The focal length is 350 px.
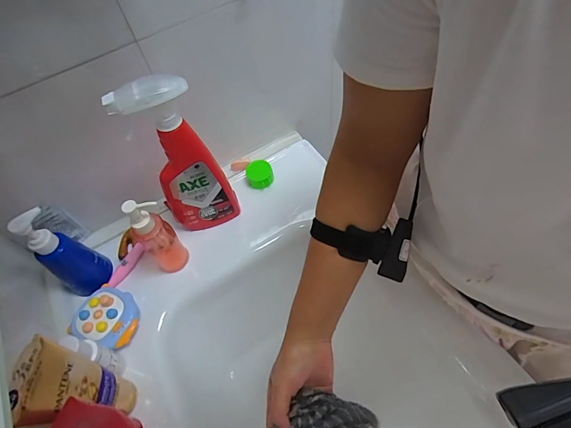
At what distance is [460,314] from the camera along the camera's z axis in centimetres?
45.5

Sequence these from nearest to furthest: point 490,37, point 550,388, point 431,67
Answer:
point 490,37, point 431,67, point 550,388

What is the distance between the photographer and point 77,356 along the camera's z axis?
37.3cm

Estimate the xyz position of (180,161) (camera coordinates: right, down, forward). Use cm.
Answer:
(-13.6, -6.8, 45.3)

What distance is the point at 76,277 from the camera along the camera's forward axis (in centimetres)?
51.1

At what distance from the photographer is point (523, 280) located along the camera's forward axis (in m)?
0.30

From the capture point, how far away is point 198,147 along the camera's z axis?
45.2 centimetres

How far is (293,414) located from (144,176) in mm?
446

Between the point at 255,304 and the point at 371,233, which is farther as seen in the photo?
the point at 255,304

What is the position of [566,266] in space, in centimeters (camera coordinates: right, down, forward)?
(20.2, 3.8, 25.9)

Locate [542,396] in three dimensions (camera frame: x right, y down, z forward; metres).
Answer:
(0.225, 0.160, 0.318)

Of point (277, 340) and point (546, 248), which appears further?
point (277, 340)

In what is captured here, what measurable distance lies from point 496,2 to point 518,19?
0.01m

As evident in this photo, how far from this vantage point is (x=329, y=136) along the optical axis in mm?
742

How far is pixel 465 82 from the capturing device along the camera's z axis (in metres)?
0.22

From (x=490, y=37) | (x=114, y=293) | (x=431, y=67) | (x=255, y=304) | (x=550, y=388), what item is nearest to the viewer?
(x=490, y=37)

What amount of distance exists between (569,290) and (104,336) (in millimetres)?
516

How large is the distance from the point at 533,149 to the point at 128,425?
473 millimetres

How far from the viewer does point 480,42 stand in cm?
19.5

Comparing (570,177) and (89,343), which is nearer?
(570,177)

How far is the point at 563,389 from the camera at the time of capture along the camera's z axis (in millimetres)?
315

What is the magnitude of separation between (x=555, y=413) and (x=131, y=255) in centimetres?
53.4

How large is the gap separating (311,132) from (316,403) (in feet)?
1.63
